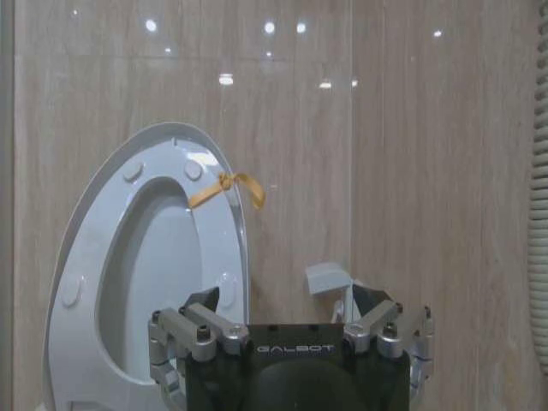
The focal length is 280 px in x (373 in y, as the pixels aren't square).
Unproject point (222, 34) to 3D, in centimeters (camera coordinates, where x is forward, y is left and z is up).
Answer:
(86.5, 16.6, 41.1)

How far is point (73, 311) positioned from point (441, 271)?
0.63 meters

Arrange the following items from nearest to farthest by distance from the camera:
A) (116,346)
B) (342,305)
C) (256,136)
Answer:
(116,346) → (342,305) → (256,136)

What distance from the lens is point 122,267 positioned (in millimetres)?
578

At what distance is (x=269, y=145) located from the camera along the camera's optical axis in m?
0.85

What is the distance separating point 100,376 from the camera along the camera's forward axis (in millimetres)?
503

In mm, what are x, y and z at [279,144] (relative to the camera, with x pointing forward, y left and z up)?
(854, -13, 151)

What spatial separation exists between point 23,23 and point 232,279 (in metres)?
0.92

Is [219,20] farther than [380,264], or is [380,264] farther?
[219,20]

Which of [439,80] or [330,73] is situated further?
[330,73]

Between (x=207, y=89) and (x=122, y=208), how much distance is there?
0.42 meters

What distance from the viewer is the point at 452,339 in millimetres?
347

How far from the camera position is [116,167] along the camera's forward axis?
0.62 meters

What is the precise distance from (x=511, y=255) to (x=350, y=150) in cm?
60.6

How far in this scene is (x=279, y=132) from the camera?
856 mm

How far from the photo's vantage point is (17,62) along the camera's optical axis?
0.85 m

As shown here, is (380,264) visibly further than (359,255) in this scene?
No

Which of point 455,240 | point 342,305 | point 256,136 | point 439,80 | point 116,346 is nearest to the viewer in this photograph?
point 455,240

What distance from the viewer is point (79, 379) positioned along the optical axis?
501 millimetres

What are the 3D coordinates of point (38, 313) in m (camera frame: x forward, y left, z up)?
(0.786, 0.680, -0.225)

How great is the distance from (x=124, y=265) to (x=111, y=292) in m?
0.05

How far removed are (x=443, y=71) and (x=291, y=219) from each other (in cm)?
51.6

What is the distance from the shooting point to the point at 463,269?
331 millimetres
